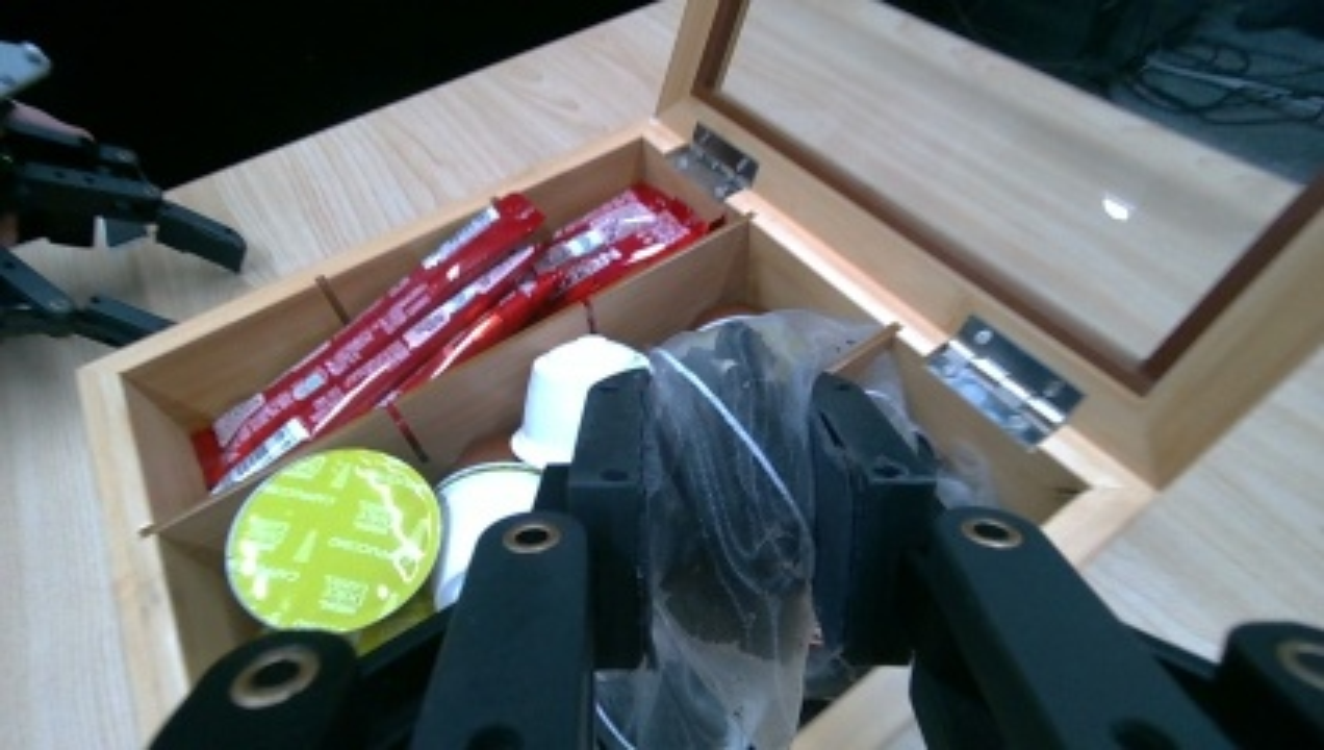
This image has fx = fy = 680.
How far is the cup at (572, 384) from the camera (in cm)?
21.0
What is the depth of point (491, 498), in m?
0.20
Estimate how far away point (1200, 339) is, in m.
0.16
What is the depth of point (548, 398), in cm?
20.7
